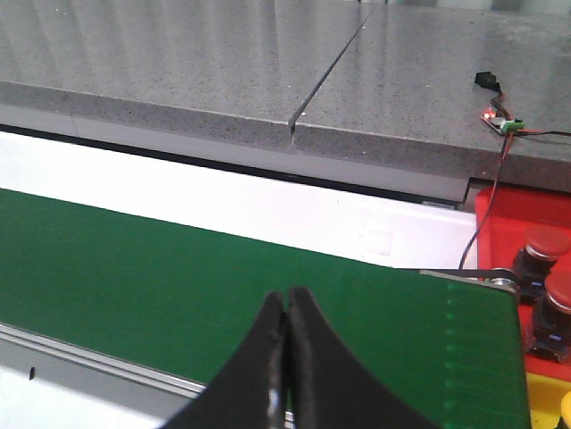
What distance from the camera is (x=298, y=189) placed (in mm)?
604

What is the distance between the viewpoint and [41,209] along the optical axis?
1.520ft

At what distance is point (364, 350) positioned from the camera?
323 mm

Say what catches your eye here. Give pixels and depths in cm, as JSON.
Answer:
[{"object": "grey stone counter", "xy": [180, 63], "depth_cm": 71.5}, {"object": "yellow tray", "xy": [545, 397], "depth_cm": 35.2}, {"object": "green conveyor belt", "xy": [180, 278], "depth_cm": 38.2}]

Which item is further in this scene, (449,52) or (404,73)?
(449,52)

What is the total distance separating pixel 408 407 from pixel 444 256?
1.519 feet

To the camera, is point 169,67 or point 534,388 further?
point 169,67

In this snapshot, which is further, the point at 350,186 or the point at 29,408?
the point at 350,186

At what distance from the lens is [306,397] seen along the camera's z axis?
2.75 inches

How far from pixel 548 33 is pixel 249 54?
0.556m

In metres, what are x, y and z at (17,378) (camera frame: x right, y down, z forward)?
(-0.235, 0.144, 0.392)

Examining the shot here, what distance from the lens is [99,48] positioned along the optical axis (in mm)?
771

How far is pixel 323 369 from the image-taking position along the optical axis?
3.00 inches

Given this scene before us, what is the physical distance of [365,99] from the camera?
597mm

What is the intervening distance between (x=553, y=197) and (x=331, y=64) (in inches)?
14.82

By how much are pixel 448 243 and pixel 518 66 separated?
0.358 metres

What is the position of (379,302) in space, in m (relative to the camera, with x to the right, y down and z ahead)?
(0.075, 0.071, 0.356)

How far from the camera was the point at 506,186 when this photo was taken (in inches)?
20.42
